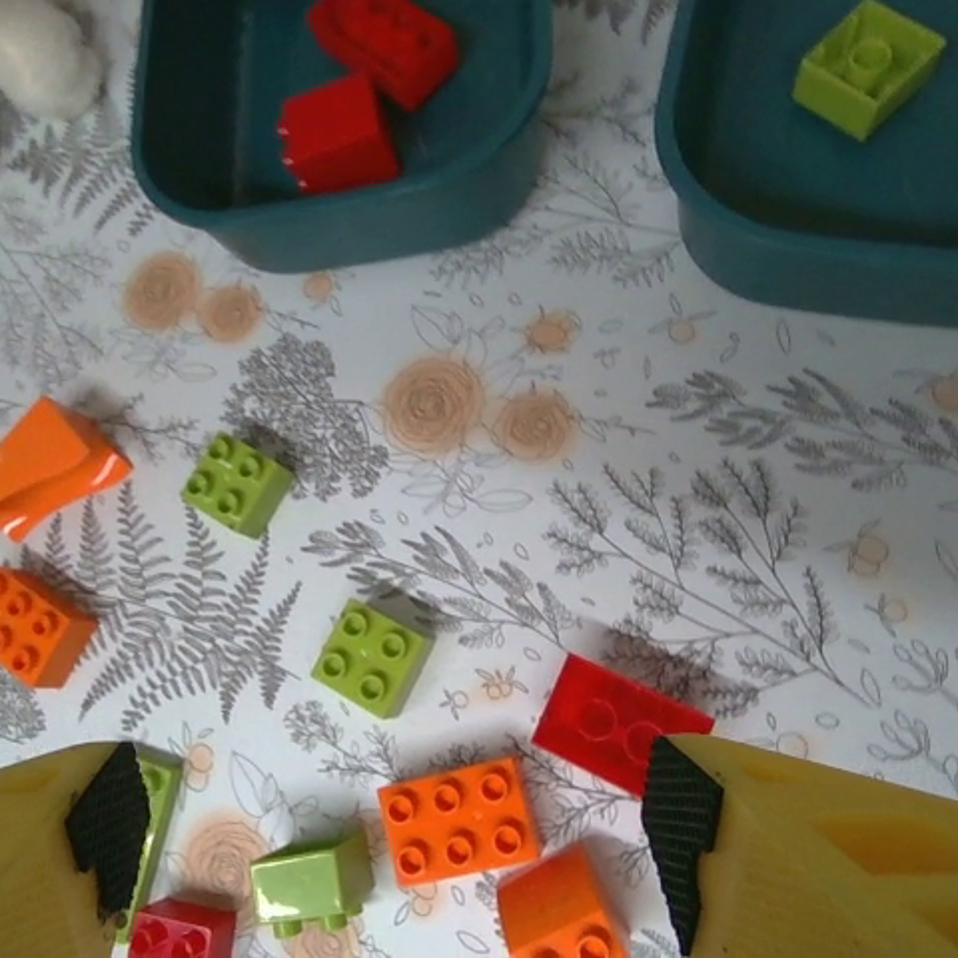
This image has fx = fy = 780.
(1) in this photo, which way does the smooth curved orange lego near <54, 458> have to slide to end up at the bumpy orange lego near <454, 823>: right or left?
Solution: right
(2) The orange brick near <555, 917> is the destination. Which way should the green brick near <236, 483> be pushed: left or right?
Solution: right
(3) Is the measured width of the bumpy orange lego near <454, 823> above 2.3 inches?
Solution: No.
(4) In this photo, would you say the bumpy orange lego near <454, 823> is down or up from the smooth curved orange lego near <54, 458>?
Solution: down
(5) Would the robot find the green brick near <236, 483> narrow enough for its fingers, which open to 0.9 inches?
Solution: No.
(6) To get the bumpy orange lego near <454, 823> onto the green brick near <236, 483>, is the required image direction down or up?
Solution: up
(7) To head to the green brick near <236, 483>, should the orange brick near <555, 917> move down or up in the image?
Solution: up
